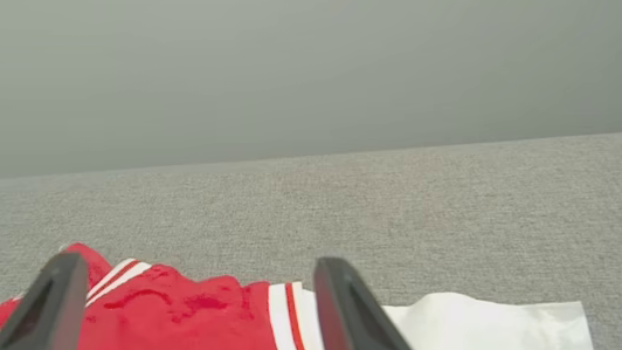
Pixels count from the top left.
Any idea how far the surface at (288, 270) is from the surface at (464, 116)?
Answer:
roughly 374 millimeters
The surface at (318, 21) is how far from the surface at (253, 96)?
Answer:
Straight line: 105 millimeters.
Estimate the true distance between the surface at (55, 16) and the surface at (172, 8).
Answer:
approx 134 millimeters
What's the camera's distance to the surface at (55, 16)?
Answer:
About 592 millimeters from the camera.
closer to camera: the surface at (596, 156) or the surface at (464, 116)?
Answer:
The surface at (596, 156) is nearer the lens.
